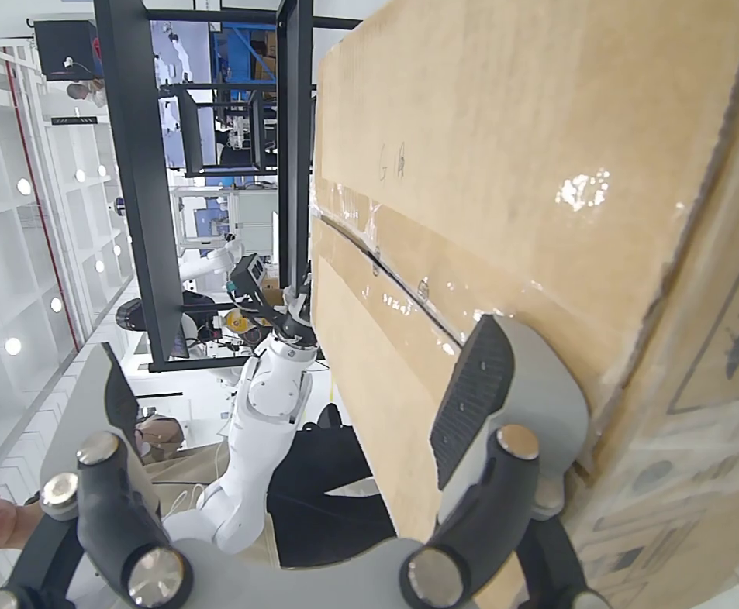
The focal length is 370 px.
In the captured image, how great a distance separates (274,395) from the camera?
552mm

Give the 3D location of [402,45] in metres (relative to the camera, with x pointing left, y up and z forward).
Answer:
(-0.014, 0.110, 0.159)

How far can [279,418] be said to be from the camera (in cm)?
58.2

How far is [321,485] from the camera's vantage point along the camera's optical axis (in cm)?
92.6

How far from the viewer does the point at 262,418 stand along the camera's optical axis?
0.571m

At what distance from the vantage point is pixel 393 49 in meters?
0.166

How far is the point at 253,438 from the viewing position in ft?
1.888

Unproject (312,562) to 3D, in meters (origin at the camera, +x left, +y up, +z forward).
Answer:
(0.128, -0.588, 0.828)

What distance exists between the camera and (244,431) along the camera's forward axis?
0.574 m

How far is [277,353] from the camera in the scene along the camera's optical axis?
532 millimetres

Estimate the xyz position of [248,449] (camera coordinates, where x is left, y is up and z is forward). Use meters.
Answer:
(0.195, -0.239, 0.582)

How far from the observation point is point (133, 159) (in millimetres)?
626
